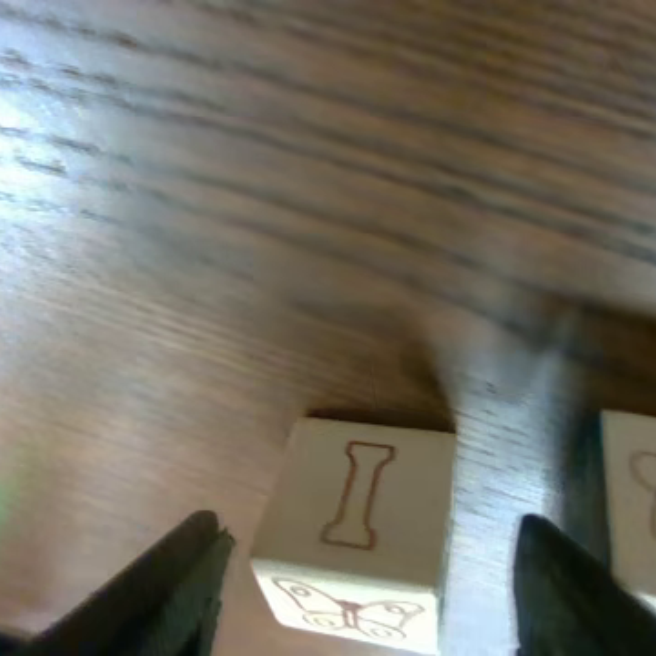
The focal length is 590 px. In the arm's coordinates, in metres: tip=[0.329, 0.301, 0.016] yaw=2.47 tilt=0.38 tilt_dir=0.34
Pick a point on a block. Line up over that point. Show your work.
Block: at (352, 534)
Where the gripper would land: (363, 543)
Error right in the image ≈ -0.001 m
Error up in the image ≈ 0.002 m
Image right, in the arm's axes = (cos(yaw), sin(yaw)) = (cos(2.47), sin(2.47)) = (-0.783, 0.622)
Image up, in the arm's axes = (-sin(yaw), cos(yaw)) = (-0.622, -0.783)
Move = error right × image right + error up × image up = -0.001 × (-0.783, 0.622) + 0.002 × (-0.622, -0.783) = (0.000, -0.002) m
Goal = tip + move = (0.329, 0.301) + (0.000, -0.002) = (0.329, 0.299) m
Length of the move = √(0.000² + (-0.002)²) = 0.002 m
Lined up already (within 0.02 m)? 0.002 < 0.02, so yes
